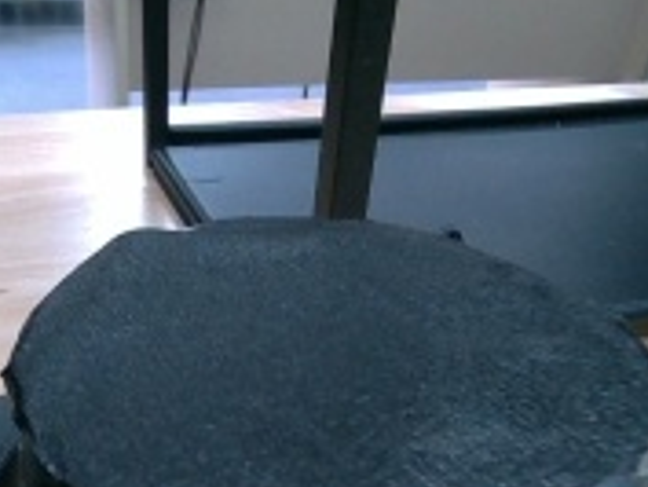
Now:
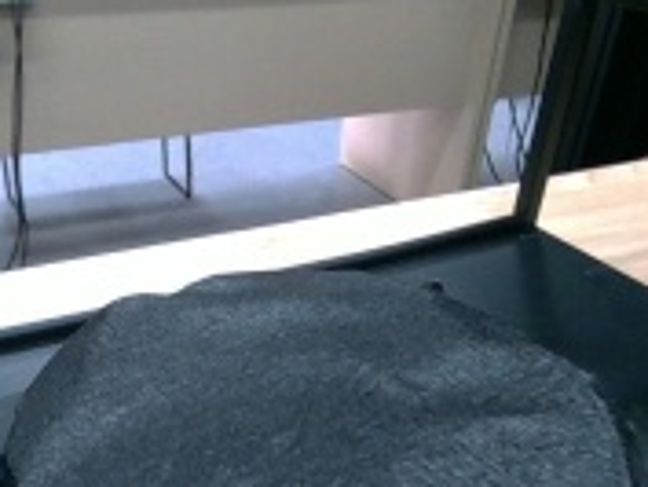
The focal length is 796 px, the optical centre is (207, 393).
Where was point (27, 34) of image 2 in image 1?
out of view
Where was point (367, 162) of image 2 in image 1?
hidden
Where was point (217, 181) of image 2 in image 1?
hidden
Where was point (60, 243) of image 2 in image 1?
hidden
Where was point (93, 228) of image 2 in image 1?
hidden
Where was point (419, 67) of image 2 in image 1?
[582, 33]
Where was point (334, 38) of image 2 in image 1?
out of view
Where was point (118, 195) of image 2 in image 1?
hidden
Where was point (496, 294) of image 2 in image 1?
out of view
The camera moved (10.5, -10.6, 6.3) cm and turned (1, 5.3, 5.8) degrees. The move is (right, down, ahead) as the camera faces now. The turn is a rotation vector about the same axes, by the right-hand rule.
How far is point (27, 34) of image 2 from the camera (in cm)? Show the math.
In image 1: out of view, so can't triangulate
Estimated depth: about 135.4 cm
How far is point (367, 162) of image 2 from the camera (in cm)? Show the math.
In image 1: hidden, so can't triangulate
Estimated depth: about 221.1 cm
